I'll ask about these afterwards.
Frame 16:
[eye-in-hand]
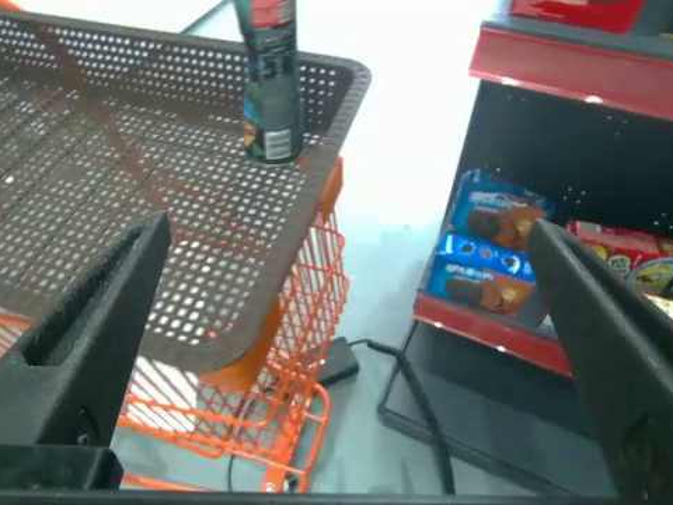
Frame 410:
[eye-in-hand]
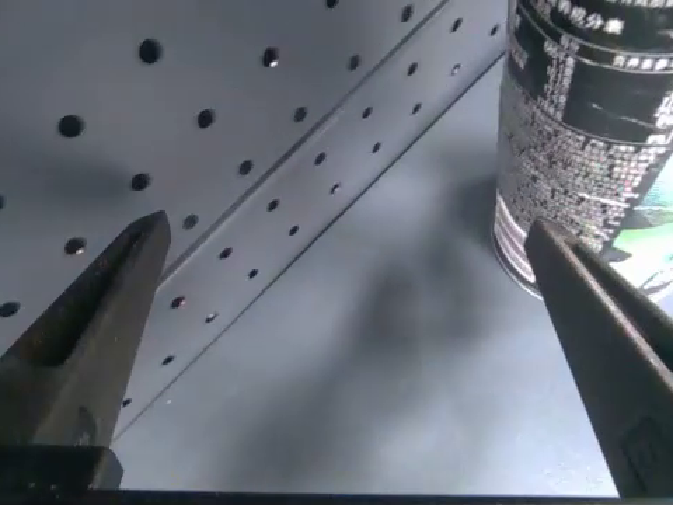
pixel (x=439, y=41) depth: 17.6 centimetres
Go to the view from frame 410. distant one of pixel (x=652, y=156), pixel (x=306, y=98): Pixel (x=306, y=98)
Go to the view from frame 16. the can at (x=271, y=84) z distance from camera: 42.7 centimetres
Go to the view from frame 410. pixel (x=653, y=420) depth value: 7.8 centimetres
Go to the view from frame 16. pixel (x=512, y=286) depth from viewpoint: 71.3 centimetres
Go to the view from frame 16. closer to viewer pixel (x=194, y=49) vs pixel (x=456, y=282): Pixel (x=194, y=49)
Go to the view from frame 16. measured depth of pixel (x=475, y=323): 78.4 centimetres
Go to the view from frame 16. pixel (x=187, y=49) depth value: 51.4 centimetres
